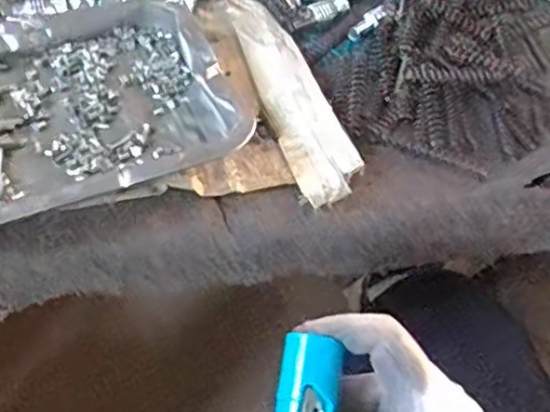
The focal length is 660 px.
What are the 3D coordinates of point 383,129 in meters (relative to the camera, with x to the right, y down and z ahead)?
(0.076, -0.054, 0.473)

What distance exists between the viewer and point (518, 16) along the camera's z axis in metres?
0.577

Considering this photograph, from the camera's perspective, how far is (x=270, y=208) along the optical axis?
42.7cm

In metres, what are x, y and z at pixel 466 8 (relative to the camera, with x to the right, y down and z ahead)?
(0.155, -0.161, 0.548)

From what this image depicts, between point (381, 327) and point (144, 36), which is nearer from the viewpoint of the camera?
point (381, 327)

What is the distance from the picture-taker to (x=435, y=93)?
49.7 cm

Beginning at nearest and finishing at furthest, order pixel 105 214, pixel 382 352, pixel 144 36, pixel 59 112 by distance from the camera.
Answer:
pixel 382 352 < pixel 105 214 < pixel 59 112 < pixel 144 36

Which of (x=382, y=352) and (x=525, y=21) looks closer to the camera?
(x=382, y=352)

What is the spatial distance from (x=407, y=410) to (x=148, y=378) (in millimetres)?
772

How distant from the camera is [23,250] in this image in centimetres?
39.2

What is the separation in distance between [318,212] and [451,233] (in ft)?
0.289

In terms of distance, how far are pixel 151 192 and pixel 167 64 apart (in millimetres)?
119

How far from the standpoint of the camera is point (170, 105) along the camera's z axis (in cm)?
46.7

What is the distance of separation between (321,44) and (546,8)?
0.698ft

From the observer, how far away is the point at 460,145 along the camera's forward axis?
0.472m

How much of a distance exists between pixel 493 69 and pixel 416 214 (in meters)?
0.155

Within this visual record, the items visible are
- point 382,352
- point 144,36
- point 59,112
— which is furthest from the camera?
point 144,36

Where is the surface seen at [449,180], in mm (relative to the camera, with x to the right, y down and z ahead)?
(115, -17, 453)

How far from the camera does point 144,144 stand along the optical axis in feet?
1.440

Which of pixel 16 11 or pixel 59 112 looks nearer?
pixel 59 112

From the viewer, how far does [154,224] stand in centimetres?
41.4

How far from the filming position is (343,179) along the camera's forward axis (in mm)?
434

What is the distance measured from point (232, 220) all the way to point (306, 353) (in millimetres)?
123
